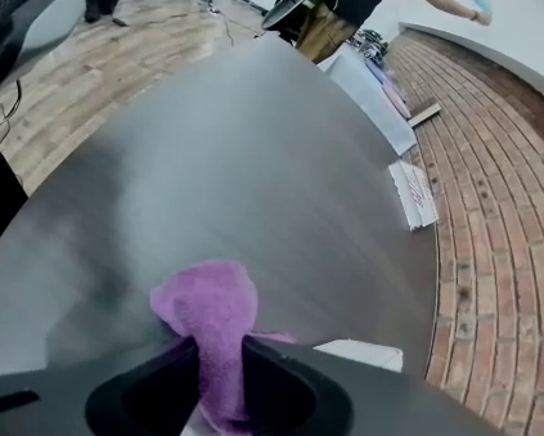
Q1. How far does the camera sit from the surface at (228, 210) in cm?
A1. 18.9 cm

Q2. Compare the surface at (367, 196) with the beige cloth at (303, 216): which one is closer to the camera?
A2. Not in frame

Q3. Of the two, the cloth at (211, 317) and the surface at (326, 329), which one is farther back?
A3. The surface at (326, 329)

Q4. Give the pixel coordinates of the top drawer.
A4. Not in the image

